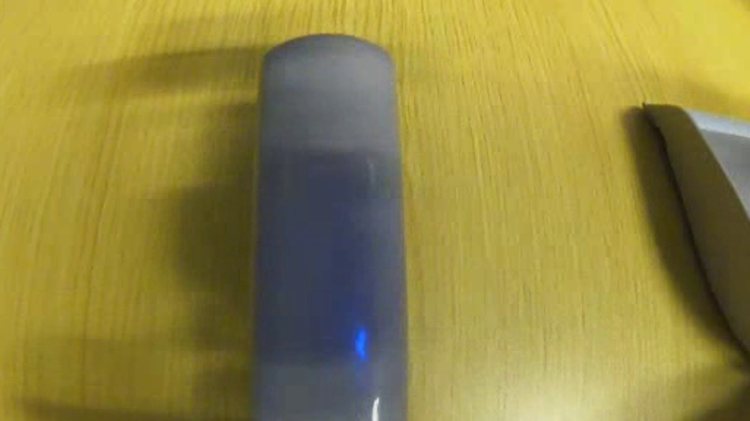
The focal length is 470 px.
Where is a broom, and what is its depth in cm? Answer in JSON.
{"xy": [329, 272], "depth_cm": 10.4}
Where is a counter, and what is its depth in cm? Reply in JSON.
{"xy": [54, 214], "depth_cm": 15.7}
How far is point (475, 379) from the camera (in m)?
0.143
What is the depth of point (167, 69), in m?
0.169
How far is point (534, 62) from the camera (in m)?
0.165
